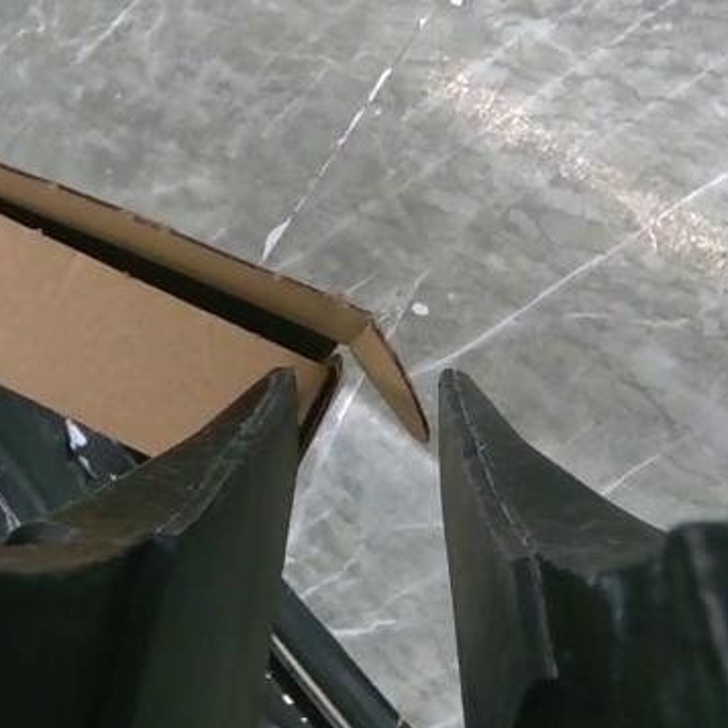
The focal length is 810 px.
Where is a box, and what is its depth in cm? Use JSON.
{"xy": [64, 298], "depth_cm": 14.8}
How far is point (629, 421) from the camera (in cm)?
30.0
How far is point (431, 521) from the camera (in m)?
0.329
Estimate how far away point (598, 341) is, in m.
0.310
